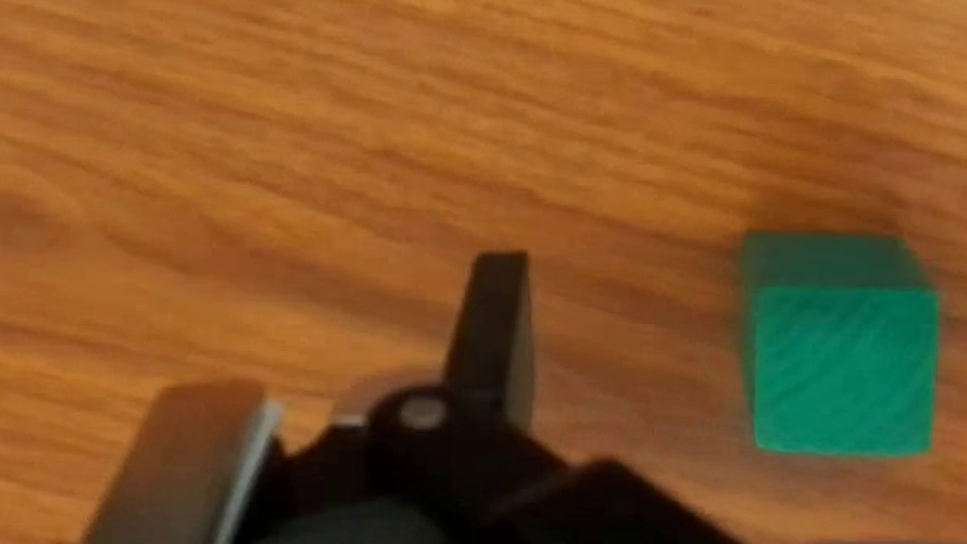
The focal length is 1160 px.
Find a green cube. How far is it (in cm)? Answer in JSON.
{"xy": [839, 291], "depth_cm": 19.4}
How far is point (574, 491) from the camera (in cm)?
9.4
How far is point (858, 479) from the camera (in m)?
0.231
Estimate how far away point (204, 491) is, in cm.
9.8
